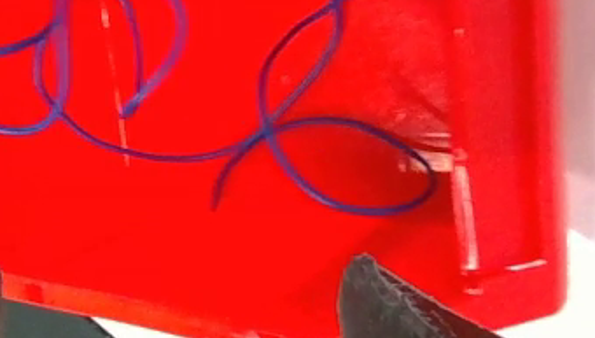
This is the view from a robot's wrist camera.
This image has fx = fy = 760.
**Question:** How far are the surface at x=385, y=235 and the surface at x=394, y=76 from each other?
1. 1.9 inches
2. 0.9 inches
3. 3.9 inches
**Answer:** 1

**Question:** Do you think the surface at x=118, y=139 or the surface at x=394, y=76 is closer to the camera?
1. the surface at x=394, y=76
2. the surface at x=118, y=139
**Answer:** 1

**Question:** Of the surface at x=217, y=281 and the surface at x=156, y=237, is the latter farther from the camera?
1. No
2. Yes
**Answer:** 2

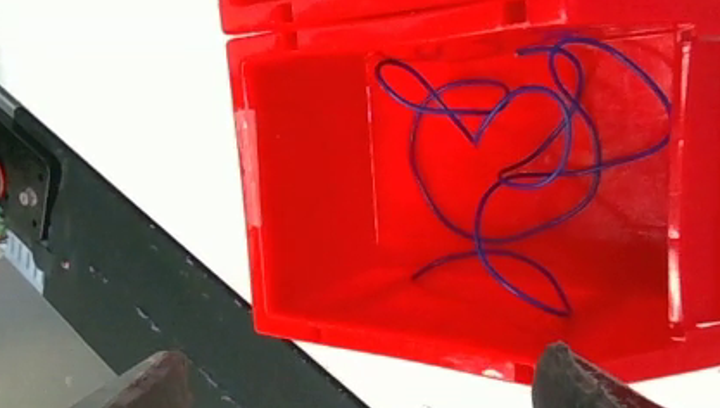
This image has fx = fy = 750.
**Question:** How far are the surface at x=233, y=234 and the surface at x=458, y=382 from each other?
1. 6.2 inches
2. 12.5 inches
**Answer:** 1

**Question:** Do you think the surface at x=458, y=382 or the surface at x=185, y=116 is closer to the camera?
1. the surface at x=185, y=116
2. the surface at x=458, y=382
**Answer:** 2

**Question:** Of the surface at x=16, y=166 and the surface at x=233, y=234, is the latter farther from the camera?
1. Yes
2. No
**Answer:** 2

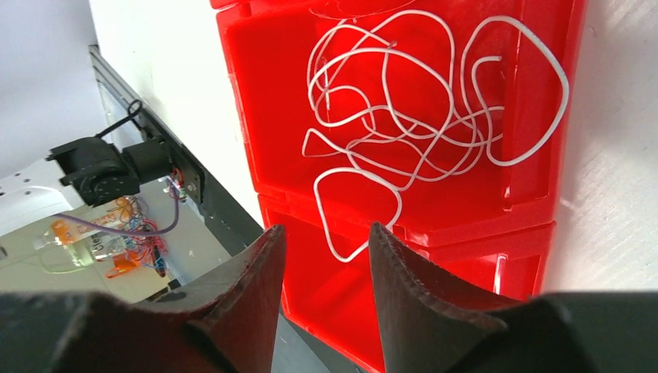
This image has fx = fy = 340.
**Question:** How far are the surface at x=344, y=134 and the surface at x=344, y=312 from each other?
1. 18.7 inches
2. 10.4 inches
3. 3.2 inches
4. 5.7 inches
**Answer:** 4

**Question:** Do you think the surface at x=510, y=83 or the surface at x=344, y=312 is closer to the camera?
1. the surface at x=510, y=83
2. the surface at x=344, y=312
**Answer:** 1

**Question:** Of the surface at x=382, y=231 and the surface at x=73, y=315, is the latter farther from the camera?
1. Yes
2. No
**Answer:** 2

